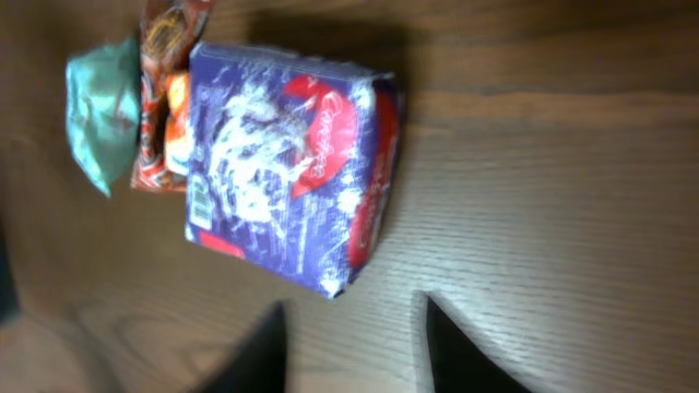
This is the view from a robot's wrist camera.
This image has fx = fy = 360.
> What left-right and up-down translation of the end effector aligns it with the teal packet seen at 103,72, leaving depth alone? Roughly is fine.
18 cm left; 5 cm up.
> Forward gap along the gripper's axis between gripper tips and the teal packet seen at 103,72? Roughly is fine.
About 19 cm.
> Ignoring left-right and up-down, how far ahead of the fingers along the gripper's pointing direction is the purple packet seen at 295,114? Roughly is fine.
About 10 cm.
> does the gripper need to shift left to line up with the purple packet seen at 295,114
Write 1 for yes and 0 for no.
1
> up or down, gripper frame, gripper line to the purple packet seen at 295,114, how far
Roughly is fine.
3 cm up.
